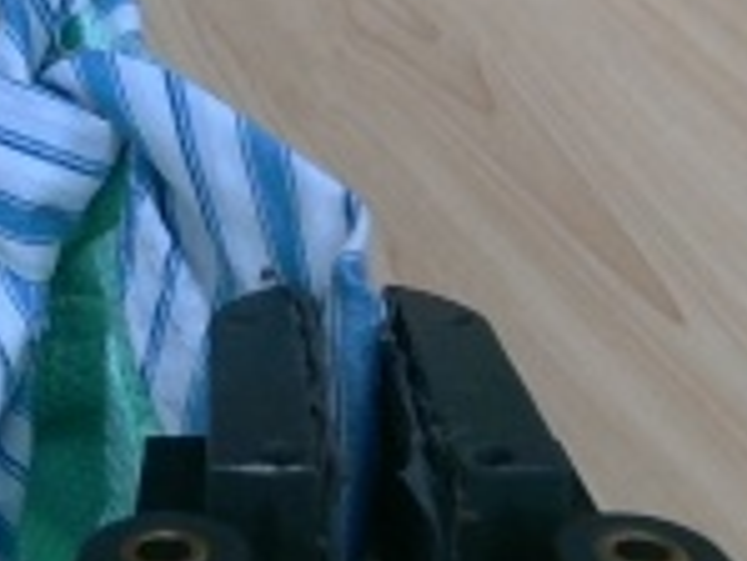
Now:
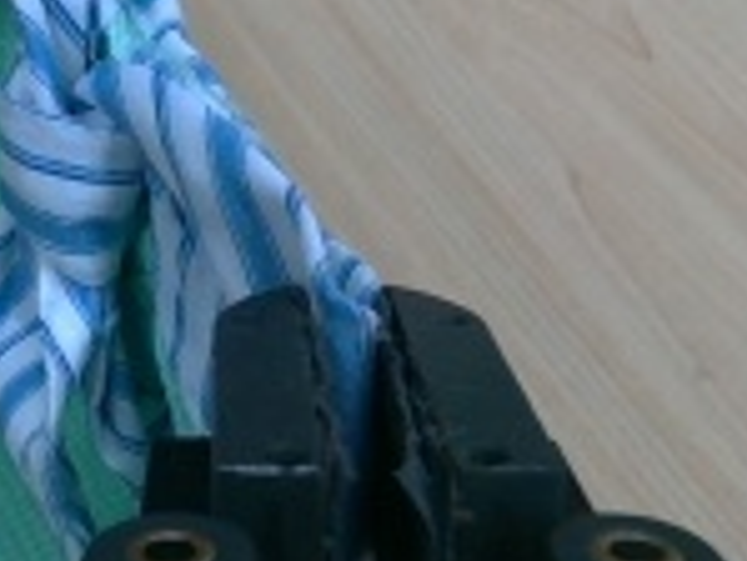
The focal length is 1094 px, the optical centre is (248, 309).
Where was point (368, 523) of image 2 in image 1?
on the gripper
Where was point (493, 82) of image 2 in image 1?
[318, 149]
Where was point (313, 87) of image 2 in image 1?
hidden
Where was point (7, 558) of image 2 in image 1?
out of view
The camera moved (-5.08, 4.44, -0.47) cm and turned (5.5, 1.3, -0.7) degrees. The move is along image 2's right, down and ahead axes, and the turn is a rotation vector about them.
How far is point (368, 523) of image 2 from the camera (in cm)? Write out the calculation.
Match in image 1: it moves with the camera, so can't triangulate
Estimated depth ~ 9.0 cm
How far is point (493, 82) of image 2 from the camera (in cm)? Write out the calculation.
Match in image 1: (318, 149)
Lens distortion: small
With the camera's turn undone = (318, 149) rotated by (-5.5, -1.3, 0.7) degrees = (294, 256)
Shift in x = 294 - 493 = -199 px
Pixels from centre = 294 - 248 = 46 px
Depth = (focal length * move right - pixels from centre * move ahead) / shift = (1094 * (-5.08) - 46 * (-0.47)) / (-199) = (-5557.52 - (-21.62)) / (-199) = -5535.9 / (-199) = 27.8 cm
